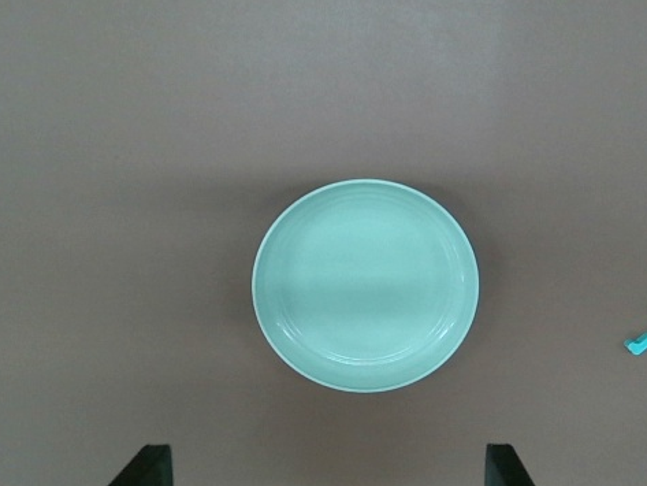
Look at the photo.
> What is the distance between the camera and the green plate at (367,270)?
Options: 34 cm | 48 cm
48 cm
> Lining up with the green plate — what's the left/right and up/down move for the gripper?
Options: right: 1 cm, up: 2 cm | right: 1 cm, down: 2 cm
right: 1 cm, up: 2 cm
